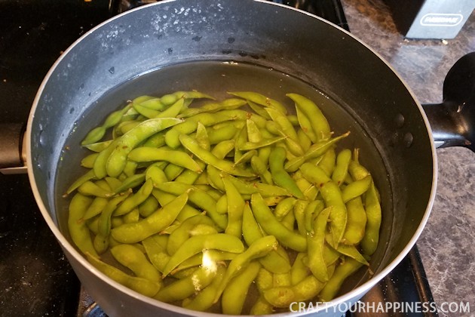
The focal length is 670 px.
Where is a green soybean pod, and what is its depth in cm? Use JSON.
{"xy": [202, 245], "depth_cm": 45.4}
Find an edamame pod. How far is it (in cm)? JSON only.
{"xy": [150, 222], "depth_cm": 47.0}
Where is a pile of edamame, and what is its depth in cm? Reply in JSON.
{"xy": [225, 201], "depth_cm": 48.3}
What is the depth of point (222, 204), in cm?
48.3
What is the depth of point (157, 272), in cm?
45.7
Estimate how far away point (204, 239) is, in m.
0.456
